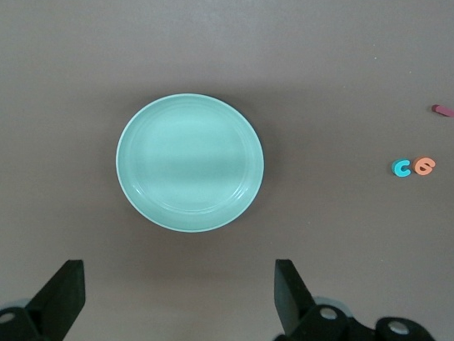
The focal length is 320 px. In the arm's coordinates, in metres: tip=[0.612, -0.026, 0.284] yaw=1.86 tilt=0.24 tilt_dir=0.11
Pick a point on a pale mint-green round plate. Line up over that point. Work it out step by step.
Pale mint-green round plate: at (190, 153)
Spot straight below the gripper: (202, 123)
Offset right in the image ≈ -0.017 m
Offset up in the image ≈ -0.043 m
Image right, in the arm's axes = (cos(yaw), sin(yaw)) = (cos(1.86), sin(1.86)) = (-0.285, 0.958)
Image up, in the arm's axes = (-sin(yaw), cos(yaw)) = (-0.958, -0.285)
Move = offset right × image right + offset up × image up = -0.017 × (-0.285, 0.958) + (-0.043) × (-0.958, -0.285) = (0.046, -0.004) m
Target = tip + move = (0.612, -0.026) + (0.046, -0.004) = (0.658, -0.030) m
Length of the move = √(0.046² + (-0.004)²) = 0.046 m
Lined up to begin with (within 0.02 m)? 0.046 ≥ 0.02, so no
